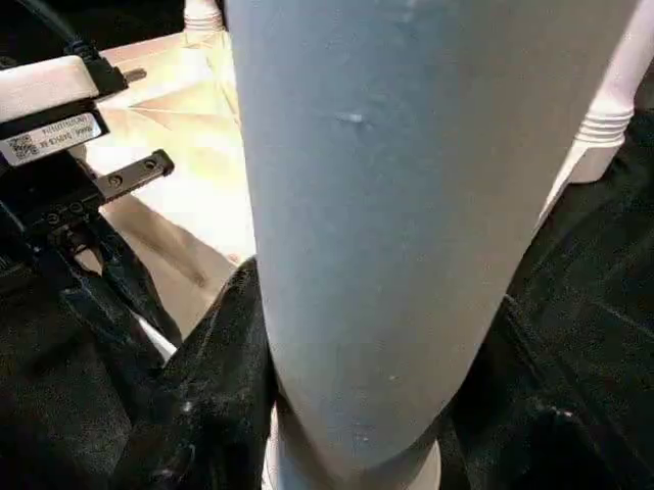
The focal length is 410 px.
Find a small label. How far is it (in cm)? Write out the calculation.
Pixel: (33, 145)
Edges: (45, 125), (54, 152)
Size in the image = sqrt((54 - 45)^2 + (152 - 125)^2) = 28 px
True size: about 1.1 cm
Depth = focal length * true size / size in the image = 410 * 1.1 / 28 = 16.1 cm
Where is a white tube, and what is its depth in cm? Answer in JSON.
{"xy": [410, 127], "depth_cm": 4.3}
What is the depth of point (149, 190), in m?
0.36
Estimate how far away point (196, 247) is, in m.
0.32
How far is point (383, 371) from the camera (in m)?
0.07
